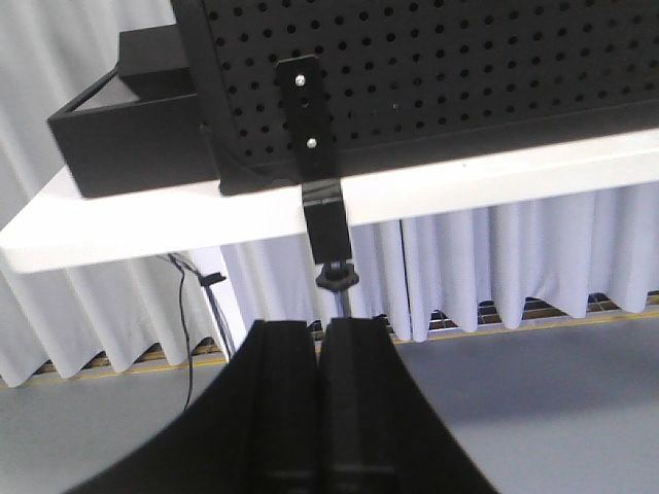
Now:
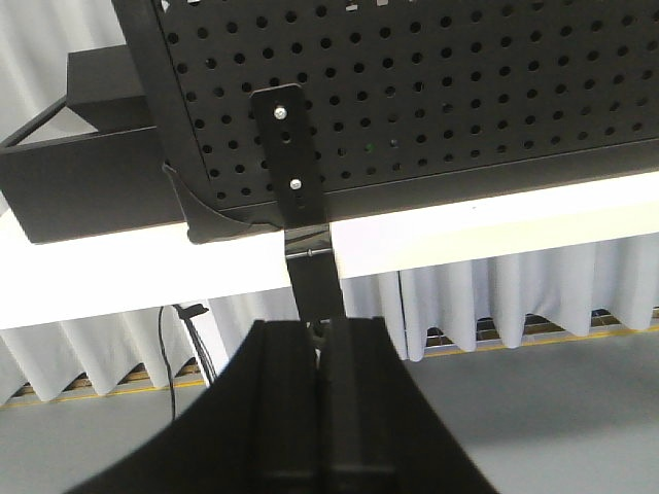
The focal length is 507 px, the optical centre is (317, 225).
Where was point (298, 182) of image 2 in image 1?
[313, 142]
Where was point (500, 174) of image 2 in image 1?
[486, 135]
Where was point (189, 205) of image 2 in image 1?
[222, 161]
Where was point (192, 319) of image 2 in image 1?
[211, 287]
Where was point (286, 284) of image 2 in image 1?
[302, 230]
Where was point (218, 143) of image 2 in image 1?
[247, 107]
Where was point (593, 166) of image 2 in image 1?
[566, 128]
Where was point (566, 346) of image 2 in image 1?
[565, 329]
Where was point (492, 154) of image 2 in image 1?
[478, 118]
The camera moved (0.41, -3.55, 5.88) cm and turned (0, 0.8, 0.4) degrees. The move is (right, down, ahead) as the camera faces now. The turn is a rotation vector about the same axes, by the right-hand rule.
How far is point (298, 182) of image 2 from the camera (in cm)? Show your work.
In image 1: (313, 142)
Lens distortion: small
Without the rotation = (313, 142) rotated by (0, -0.8, -0.4) degrees = (305, 142)
Shift in y = 142 − 182 = -40 px
Pixels from centre = 142 − 225 = -83 px
Depth = (focal length × move down − pixels from centre × move ahead) / shift = (507 × (-3.55) − (-83) × 5.88) / (-40) = (-1799.85 − (-488.04)) / (-40) = -1311.81 / (-40) = 32.8 cm
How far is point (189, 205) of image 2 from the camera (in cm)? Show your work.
In image 1: (222, 161)
Lens distortion: small
Without the rotation = (222, 161) rotated by (0, -0.8, -0.4) degrees = (214, 162)
Shift in y = 162 − 205 = -43 px
Pixels from centre = 162 − 225 = -63 px
Depth = (focal length × move down − pixels from centre × move ahead) / shift = (507 × (-3.55) − (-63) × 5.88) / (-43) = (-1799.85 − (-370.44)) / (-43) = -1429.41 / (-43) = 33.2 cm
